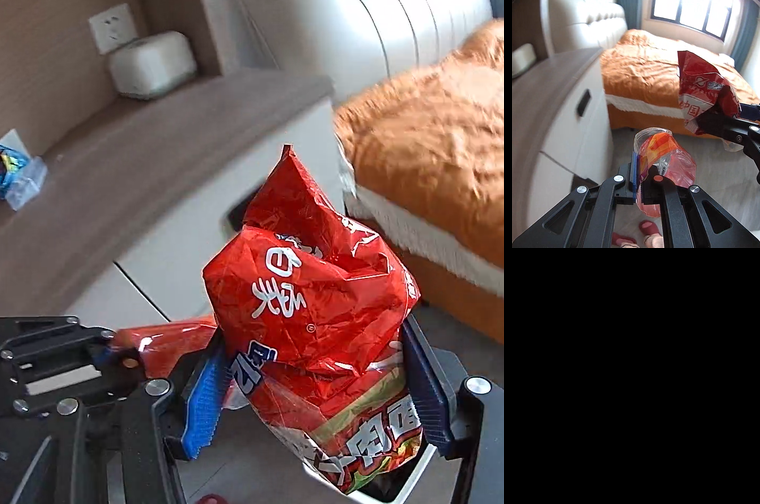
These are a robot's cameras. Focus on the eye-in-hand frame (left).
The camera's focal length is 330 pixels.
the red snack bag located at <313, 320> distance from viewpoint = 90 mm.
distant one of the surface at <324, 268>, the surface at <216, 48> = The surface at <216, 48>.
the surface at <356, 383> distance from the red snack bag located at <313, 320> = 24 mm.
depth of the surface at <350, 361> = 89 mm.
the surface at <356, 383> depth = 89 mm.
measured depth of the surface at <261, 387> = 97 mm.
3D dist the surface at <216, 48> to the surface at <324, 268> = 481 mm.
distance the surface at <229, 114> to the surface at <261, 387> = 328 mm.
